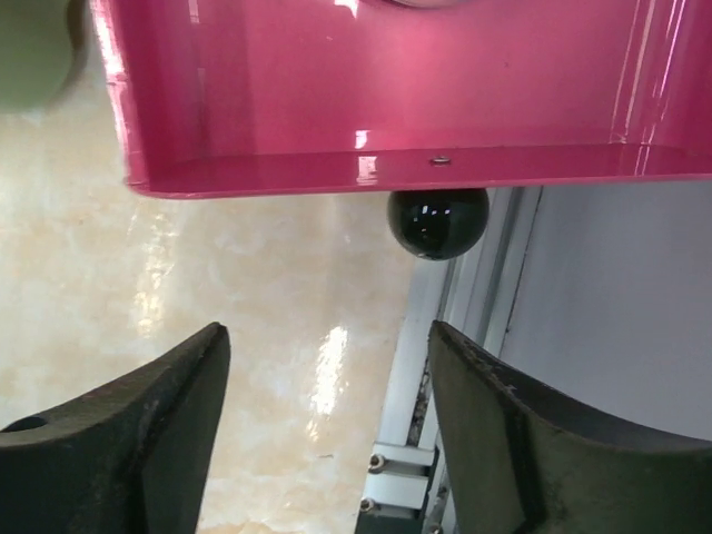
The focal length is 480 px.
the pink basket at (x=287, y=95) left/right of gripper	left
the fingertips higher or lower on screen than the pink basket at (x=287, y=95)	lower
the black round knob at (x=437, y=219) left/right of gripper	right
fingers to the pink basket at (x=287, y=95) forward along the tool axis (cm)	5
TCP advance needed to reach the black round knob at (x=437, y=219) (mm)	17
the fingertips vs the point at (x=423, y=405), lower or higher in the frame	higher
